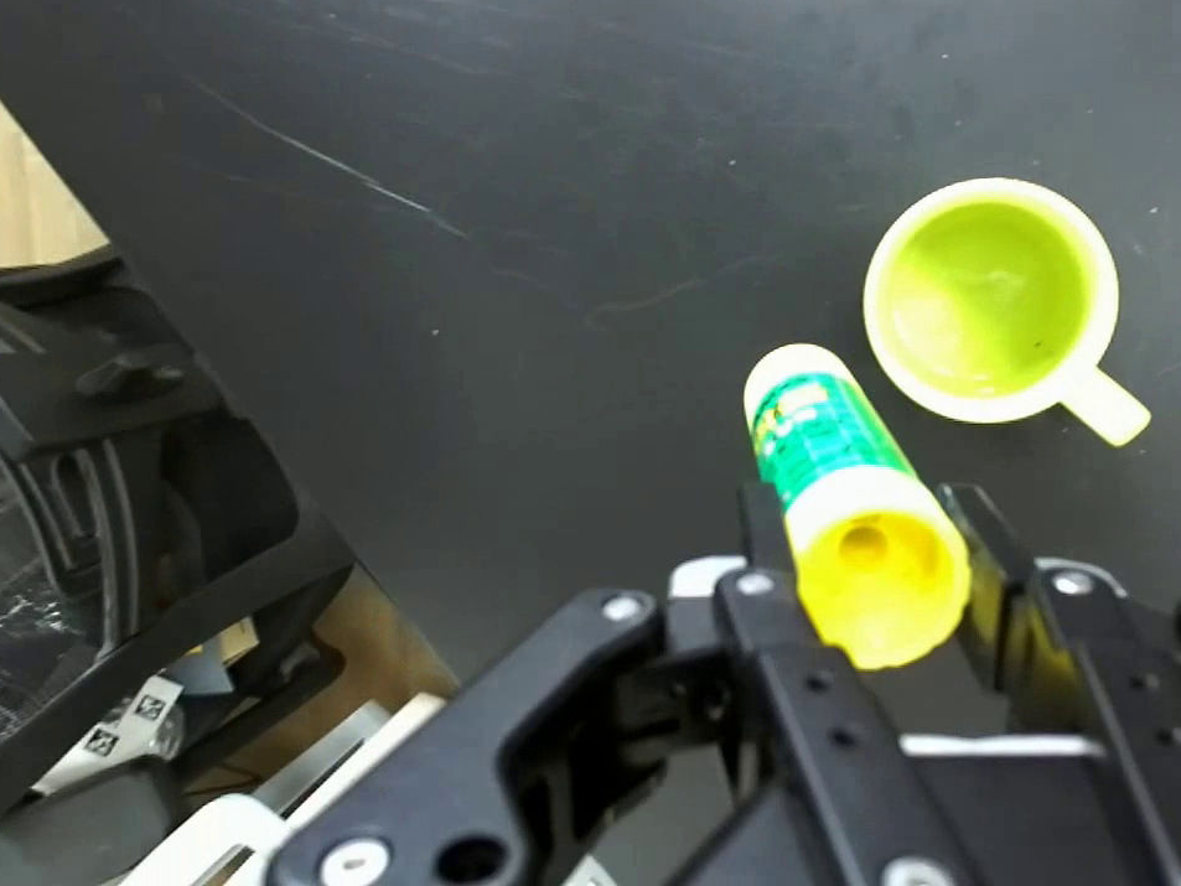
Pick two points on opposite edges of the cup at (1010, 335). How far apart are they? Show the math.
Real span ≈ 8.5 cm
Opposite edges: (996, 422), (1035, 185)
Apparent span = √((1035 - 996)² + (422 - 185)²) = 240 px
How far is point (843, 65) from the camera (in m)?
0.412
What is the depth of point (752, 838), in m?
0.085
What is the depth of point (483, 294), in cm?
47.6
